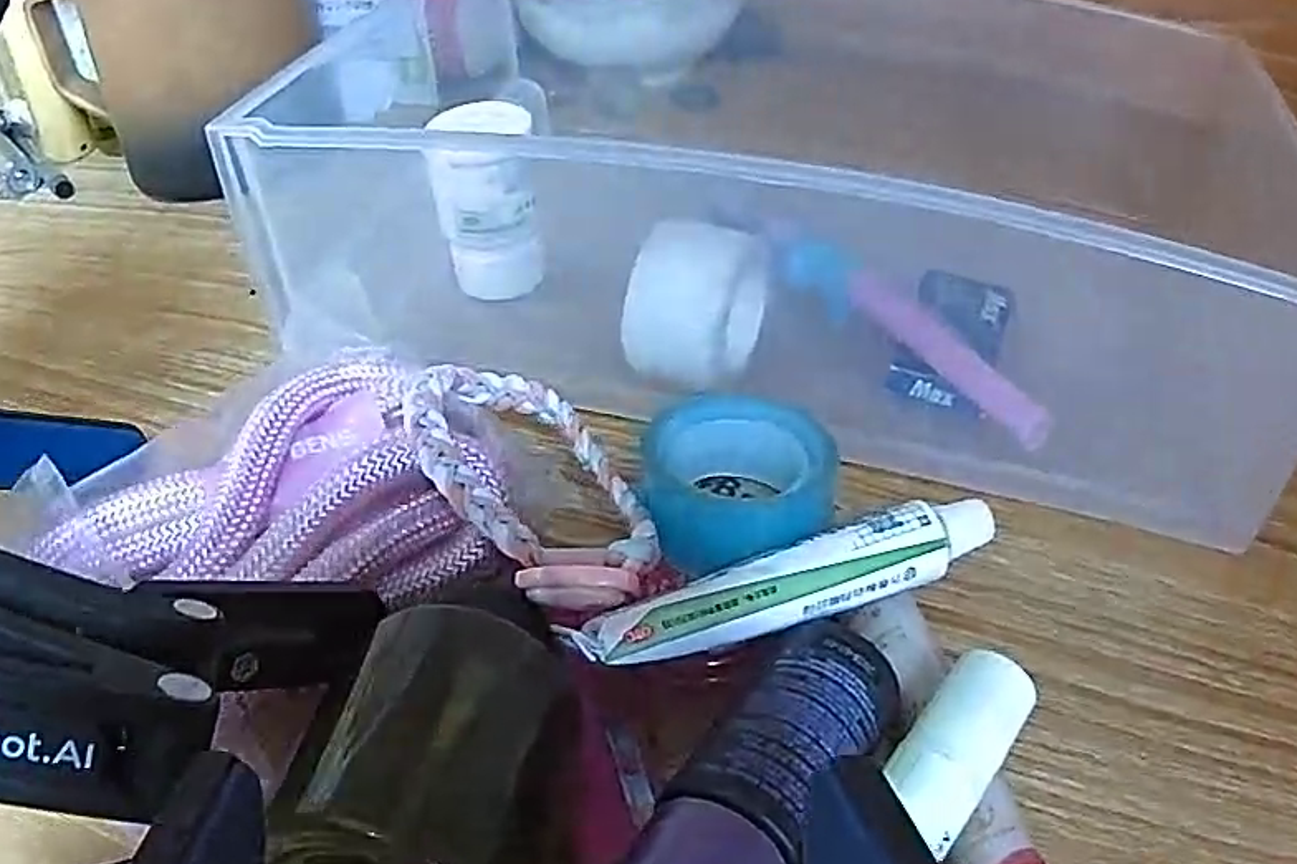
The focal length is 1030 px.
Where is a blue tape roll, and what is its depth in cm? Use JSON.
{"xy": [743, 479], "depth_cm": 19.6}
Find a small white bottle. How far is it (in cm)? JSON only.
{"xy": [485, 202], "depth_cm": 20.9}
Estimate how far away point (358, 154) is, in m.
0.210
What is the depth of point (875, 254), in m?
0.182
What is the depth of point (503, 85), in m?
0.342
